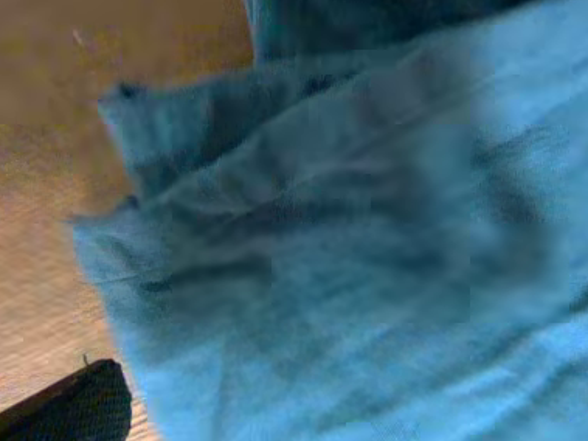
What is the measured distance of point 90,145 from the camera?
6.08 inches

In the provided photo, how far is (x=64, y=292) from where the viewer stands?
0.548 feet

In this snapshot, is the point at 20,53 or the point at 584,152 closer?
the point at 584,152

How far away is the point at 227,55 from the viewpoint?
14.4 centimetres

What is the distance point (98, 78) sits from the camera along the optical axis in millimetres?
150

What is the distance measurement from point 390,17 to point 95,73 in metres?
0.084

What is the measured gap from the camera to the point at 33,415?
0.077 meters

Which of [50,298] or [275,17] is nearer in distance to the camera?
[275,17]

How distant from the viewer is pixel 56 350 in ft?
0.565

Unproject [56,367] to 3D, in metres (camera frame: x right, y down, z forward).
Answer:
(-0.074, 0.047, 0.174)

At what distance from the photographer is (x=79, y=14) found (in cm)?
14.6

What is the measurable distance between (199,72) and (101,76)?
2.8cm

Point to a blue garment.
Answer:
(449, 236)

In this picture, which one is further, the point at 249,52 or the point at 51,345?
the point at 51,345

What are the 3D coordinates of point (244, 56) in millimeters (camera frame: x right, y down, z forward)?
(-13, -46, 143)

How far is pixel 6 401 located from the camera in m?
0.179
